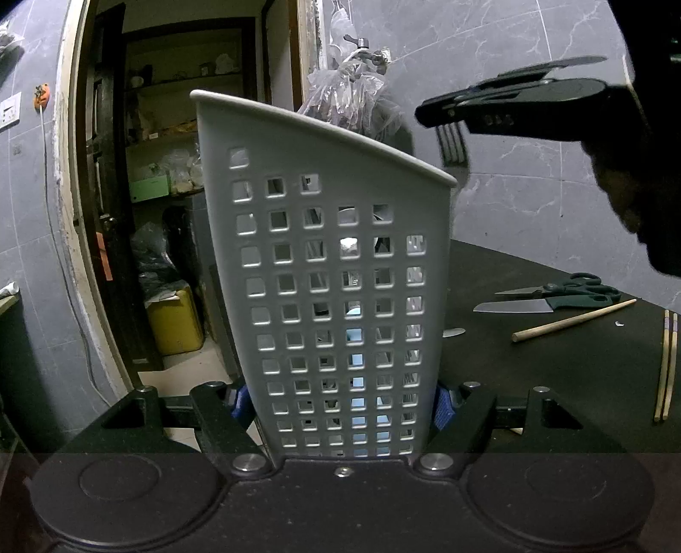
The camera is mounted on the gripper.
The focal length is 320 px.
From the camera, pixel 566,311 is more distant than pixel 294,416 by 18.9 centimetres.
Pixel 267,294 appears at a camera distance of 8.6 centimetres.
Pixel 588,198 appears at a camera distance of 35.5 centimetres.
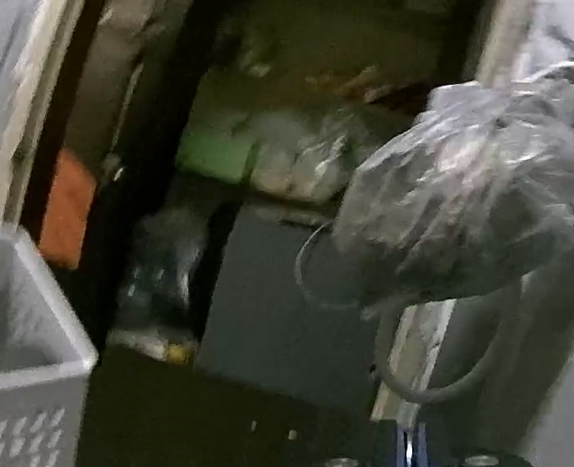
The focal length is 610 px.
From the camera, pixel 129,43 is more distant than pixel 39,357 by 141.8 centimetres.
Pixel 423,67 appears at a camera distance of 207.5 centimetres.
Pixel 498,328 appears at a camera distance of 79.7 centimetres.
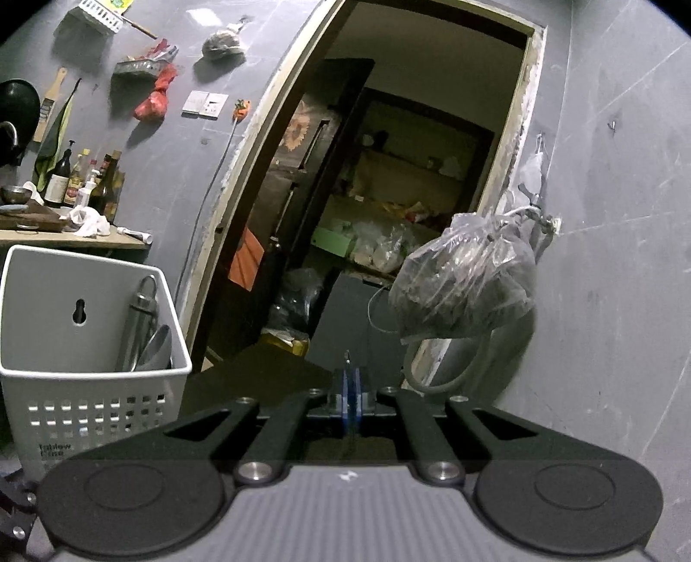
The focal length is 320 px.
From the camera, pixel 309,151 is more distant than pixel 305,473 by 149.6 centimetres.
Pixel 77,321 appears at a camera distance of 15.7 centimetres.
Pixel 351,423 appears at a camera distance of 9.4 centimetres.
